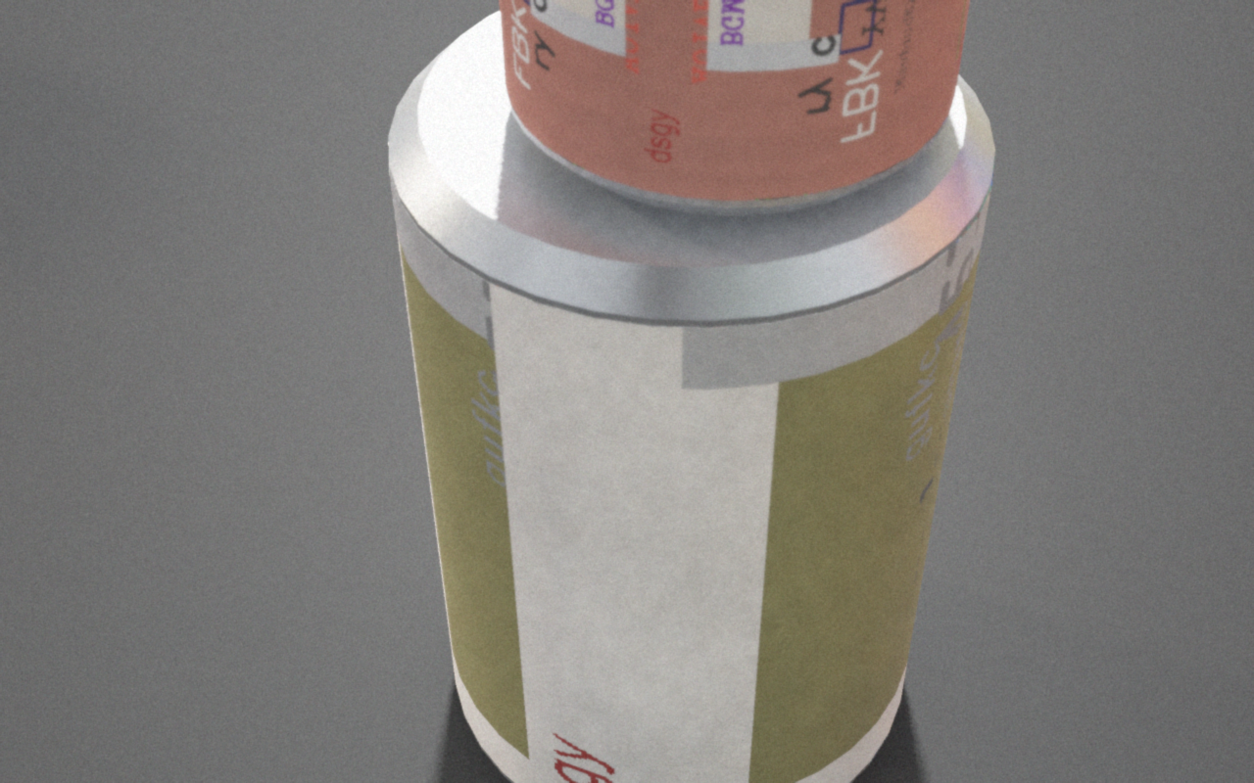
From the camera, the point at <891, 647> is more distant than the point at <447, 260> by 50 millimetres.
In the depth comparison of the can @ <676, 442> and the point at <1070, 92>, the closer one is the can @ <676, 442>.
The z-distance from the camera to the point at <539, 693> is 224 millimetres.
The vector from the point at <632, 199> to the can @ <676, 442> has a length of 28 millimetres.
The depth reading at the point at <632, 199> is 179 millimetres.
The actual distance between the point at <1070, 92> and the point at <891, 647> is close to 215 millimetres.
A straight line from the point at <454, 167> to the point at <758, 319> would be 41 millimetres long.
